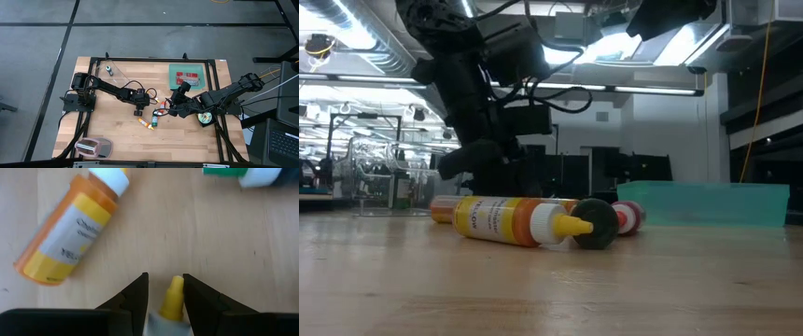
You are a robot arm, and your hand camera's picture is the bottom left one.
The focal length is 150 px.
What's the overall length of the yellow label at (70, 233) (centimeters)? 6.4 centimeters.
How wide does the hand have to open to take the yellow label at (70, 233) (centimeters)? 2.6 centimeters.
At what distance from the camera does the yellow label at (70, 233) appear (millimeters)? 97 millimeters.
